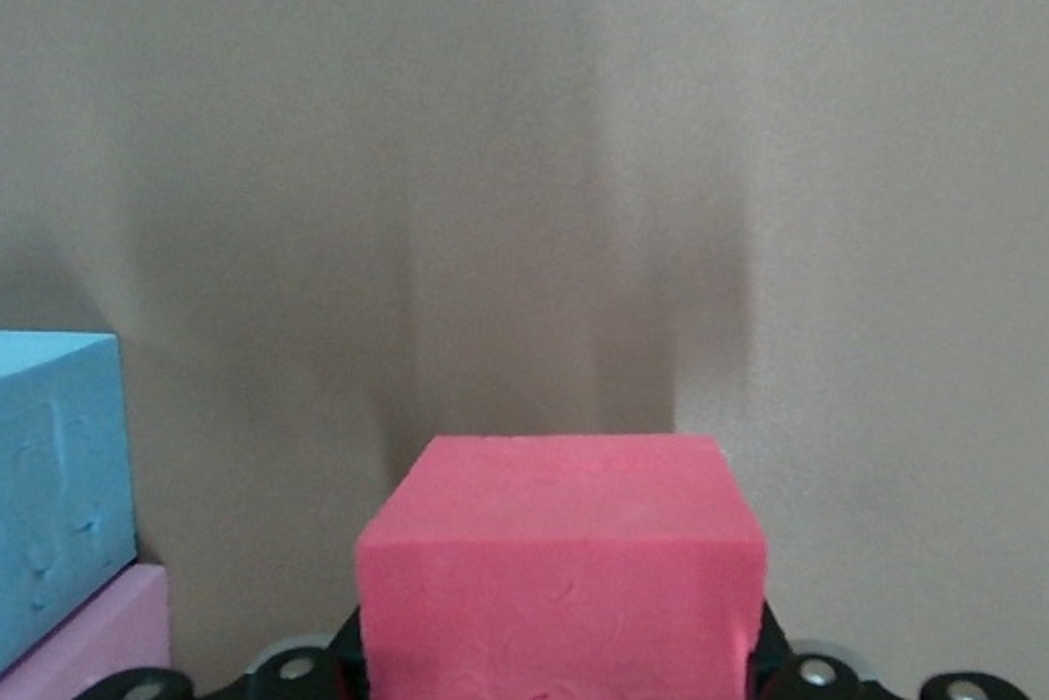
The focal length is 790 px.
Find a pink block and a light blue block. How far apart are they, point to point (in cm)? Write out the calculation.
Pink block: at (562, 589), depth: about 10.9 cm
Light blue block: at (47, 467), depth: about 16.6 cm
Offset in the image plane: about 11.4 cm
Depth offset = 16.6 - 10.9 = 5.7 cm
Distance = sqrt(offset in the image plane^2 + depth offset^2) = sqrt(11.4^2 + 5.7^2) = 12.7 cm
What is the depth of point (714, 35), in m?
0.185
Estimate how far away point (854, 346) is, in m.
0.201
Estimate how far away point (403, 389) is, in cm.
19.7
